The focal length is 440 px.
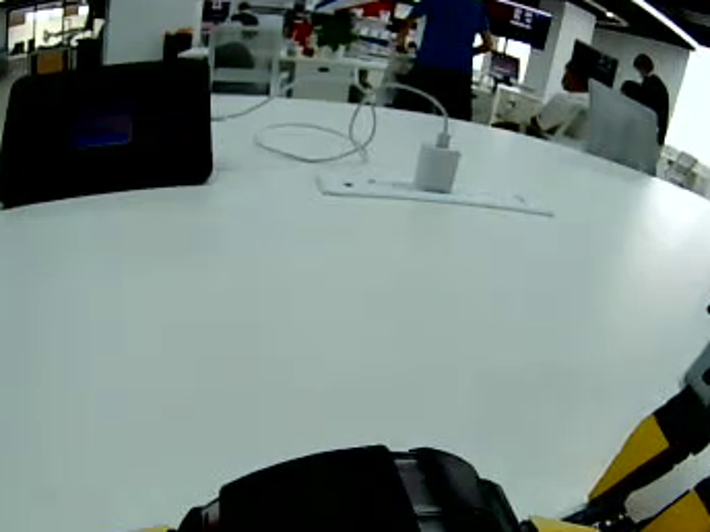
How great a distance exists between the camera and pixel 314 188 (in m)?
0.438

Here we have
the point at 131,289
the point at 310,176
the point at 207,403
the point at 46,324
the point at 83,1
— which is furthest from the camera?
the point at 83,1

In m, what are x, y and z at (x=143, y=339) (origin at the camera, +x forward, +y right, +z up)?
(0.212, -0.113, -0.037)

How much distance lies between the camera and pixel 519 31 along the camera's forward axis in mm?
3511

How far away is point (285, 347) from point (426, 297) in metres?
0.108

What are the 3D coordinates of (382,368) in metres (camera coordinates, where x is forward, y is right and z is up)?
(0.224, 0.014, -0.053)

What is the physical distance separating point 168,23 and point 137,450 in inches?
212.32

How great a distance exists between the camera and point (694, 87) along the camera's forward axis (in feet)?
13.882

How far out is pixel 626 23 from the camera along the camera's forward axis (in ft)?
15.791

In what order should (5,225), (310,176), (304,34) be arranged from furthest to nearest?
(304,34) > (310,176) > (5,225)

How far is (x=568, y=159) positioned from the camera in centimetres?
93.1

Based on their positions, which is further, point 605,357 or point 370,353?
point 605,357

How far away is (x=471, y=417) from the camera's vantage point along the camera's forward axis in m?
0.201

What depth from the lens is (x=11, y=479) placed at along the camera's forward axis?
0.124 meters

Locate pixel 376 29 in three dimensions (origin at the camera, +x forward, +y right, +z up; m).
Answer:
(5.189, 0.261, 3.137)

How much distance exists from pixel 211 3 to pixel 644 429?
641.1 cm

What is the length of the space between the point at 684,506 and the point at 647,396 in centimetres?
12.8

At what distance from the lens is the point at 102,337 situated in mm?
208

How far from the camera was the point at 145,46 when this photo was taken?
4.231 meters

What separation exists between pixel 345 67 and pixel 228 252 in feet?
10.461

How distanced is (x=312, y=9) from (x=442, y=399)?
6570 millimetres

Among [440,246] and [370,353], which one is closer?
[370,353]

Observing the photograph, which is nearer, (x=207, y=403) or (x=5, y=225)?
(x=207, y=403)
